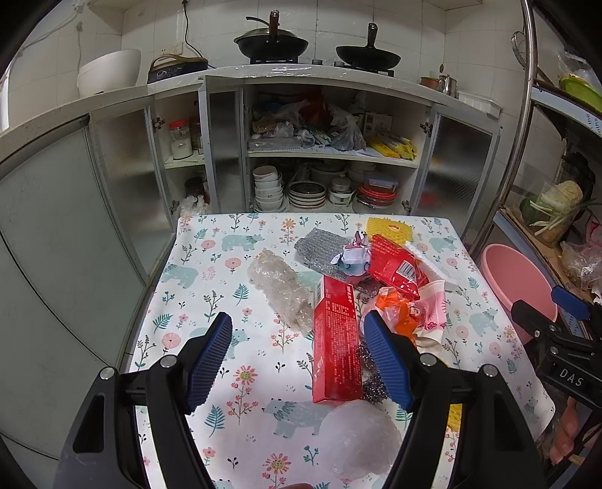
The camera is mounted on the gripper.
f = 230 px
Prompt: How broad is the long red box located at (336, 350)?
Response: Approximately 4.3 cm

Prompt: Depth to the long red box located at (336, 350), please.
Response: Approximately 19.0 cm

